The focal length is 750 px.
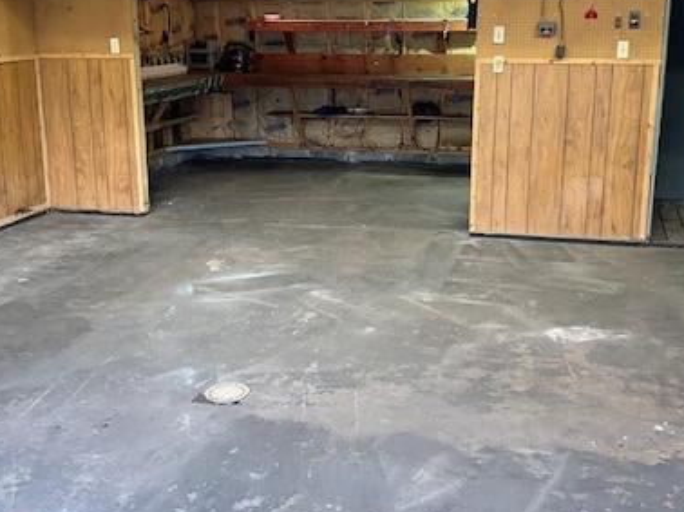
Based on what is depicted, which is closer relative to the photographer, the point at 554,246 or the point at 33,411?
the point at 33,411

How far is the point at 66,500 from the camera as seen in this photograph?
2458 mm

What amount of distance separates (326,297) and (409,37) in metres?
4.64

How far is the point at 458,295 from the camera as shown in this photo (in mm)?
4128

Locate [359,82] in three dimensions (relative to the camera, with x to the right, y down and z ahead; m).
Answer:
(0.18, -1.76, 7.46)

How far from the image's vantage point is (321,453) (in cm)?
267

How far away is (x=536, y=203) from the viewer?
5.11 m

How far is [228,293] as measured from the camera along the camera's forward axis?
4199 mm

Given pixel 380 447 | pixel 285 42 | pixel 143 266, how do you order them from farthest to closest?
pixel 285 42
pixel 143 266
pixel 380 447

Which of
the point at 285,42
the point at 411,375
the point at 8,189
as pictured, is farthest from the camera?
the point at 285,42

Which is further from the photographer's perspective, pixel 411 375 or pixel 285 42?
pixel 285 42

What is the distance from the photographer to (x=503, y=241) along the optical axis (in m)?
5.13

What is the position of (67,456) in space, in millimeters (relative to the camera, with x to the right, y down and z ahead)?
(-955, 696, 2693)

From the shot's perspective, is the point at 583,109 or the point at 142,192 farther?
the point at 142,192

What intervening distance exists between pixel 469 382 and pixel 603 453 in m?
0.66

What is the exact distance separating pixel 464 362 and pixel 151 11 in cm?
572

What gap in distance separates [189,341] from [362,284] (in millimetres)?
1128

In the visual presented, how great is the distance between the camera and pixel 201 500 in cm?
244

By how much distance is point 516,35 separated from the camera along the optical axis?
4.86m

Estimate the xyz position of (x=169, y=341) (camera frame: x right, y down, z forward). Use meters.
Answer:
(-0.82, 0.40, 3.60)

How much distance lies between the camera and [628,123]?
15.8 ft

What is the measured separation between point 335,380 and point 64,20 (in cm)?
406

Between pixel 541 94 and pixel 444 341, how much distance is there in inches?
85.9
